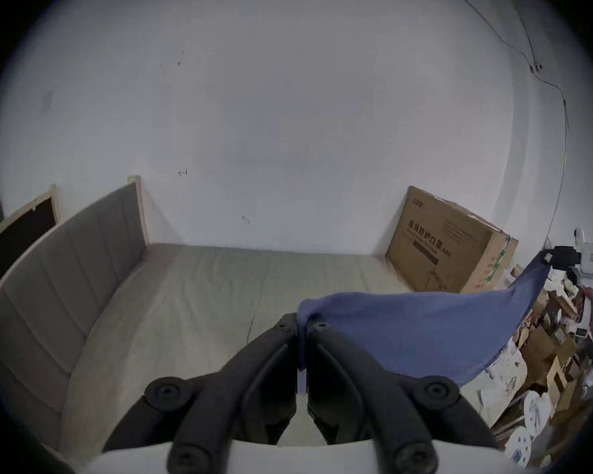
Operator: The spot at pixel (439, 250) and the spot at pixel (256, 83): which one is nearer to the camera?
Robot: the spot at pixel (256, 83)
Operator: How far from the camera would you say the spot at pixel (170, 193) is, in cm? A rough figure will do.
Robot: 81 centimeters
Operator: Please report the distance between the lens and the spot at pixel (311, 284). Report lengths in cm. A rough figure will do.
Robot: 84 centimeters
